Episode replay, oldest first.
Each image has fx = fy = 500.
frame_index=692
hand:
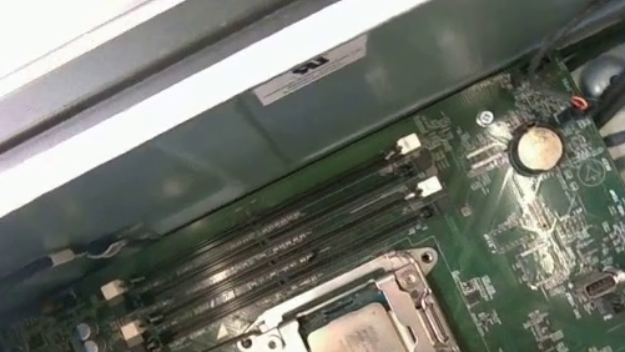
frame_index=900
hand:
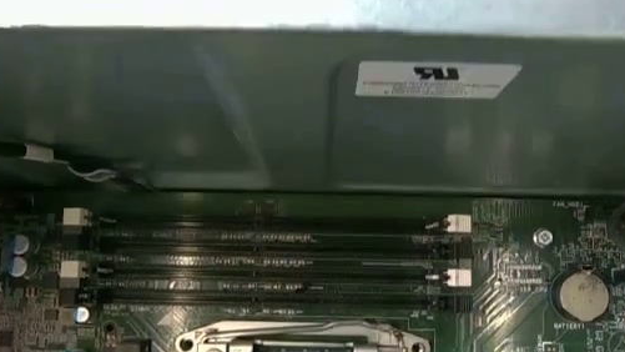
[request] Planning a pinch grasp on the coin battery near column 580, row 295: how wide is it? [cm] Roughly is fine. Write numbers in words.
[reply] two centimetres
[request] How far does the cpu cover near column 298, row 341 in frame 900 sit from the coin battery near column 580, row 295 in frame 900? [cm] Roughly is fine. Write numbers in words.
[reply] eleven centimetres
